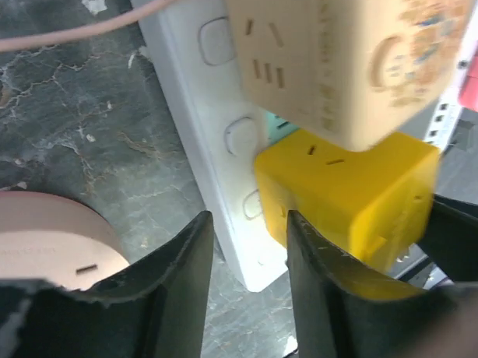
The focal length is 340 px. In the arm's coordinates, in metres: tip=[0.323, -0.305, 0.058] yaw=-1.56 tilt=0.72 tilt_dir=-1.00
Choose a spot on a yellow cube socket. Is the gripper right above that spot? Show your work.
Yellow cube socket: at (360, 192)
Spot straight below the gripper: (226, 200)
Gap right in the picture ≈ 0.029 m
Gap up in the picture ≈ 0.020 m
Picture right, in the arm's axes = (cos(yaw), sin(yaw)) = (cos(-1.56), sin(-1.56)) = (0.011, -1.000)
Picture up, in the arm's axes = (-sin(yaw), cos(yaw)) = (1.000, 0.011)
Move = gap right × picture right + gap up × picture up = 0.029 × (0.011, -1.000) + 0.020 × (1.000, 0.011) = (0.020, -0.029) m
Goal = tip + move = (0.323, -0.305) + (0.020, -0.029) = (0.343, -0.334) m
Distance to move = √(0.020² + (-0.029)²) = 0.035 m
Lined up (within 0.02 m)? 0.035 ≥ 0.02, so no
